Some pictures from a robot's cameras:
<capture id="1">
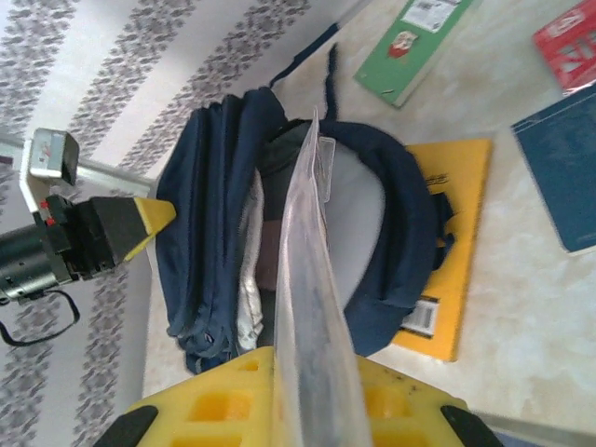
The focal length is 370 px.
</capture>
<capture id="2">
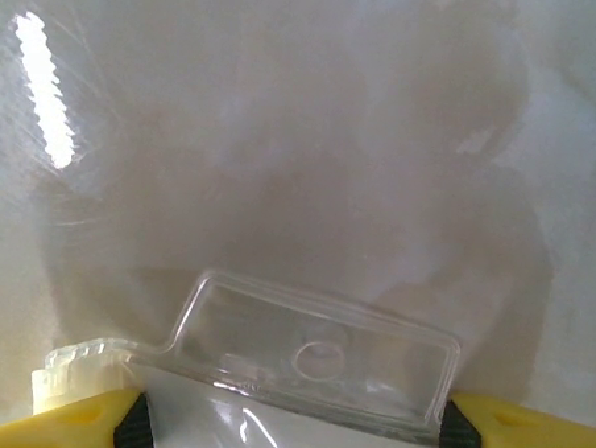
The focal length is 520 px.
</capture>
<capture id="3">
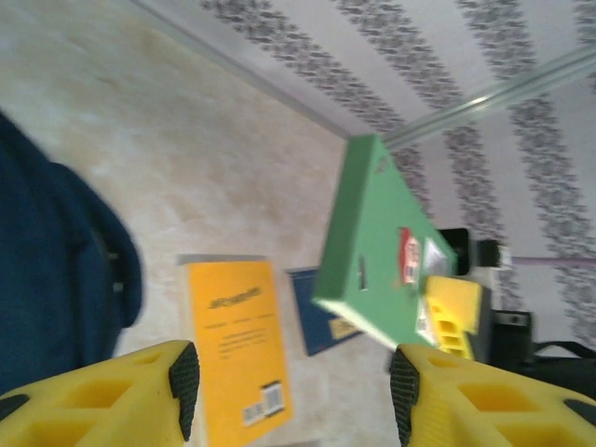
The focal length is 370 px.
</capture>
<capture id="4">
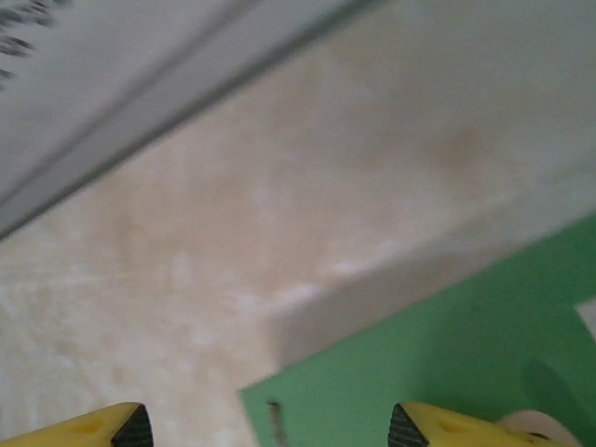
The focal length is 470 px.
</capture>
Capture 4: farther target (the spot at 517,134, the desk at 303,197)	the desk at 303,197
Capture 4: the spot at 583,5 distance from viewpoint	4 inches
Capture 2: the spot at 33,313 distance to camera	3 inches
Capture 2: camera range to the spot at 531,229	3 inches
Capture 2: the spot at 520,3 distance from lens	3 inches
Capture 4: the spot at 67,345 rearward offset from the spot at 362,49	5 inches
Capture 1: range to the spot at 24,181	11 inches
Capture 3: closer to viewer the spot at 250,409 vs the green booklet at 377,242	the green booklet at 377,242
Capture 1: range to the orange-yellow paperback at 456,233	13 inches
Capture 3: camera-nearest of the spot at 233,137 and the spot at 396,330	the spot at 396,330
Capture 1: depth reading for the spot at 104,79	27 inches
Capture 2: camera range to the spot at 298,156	3 inches
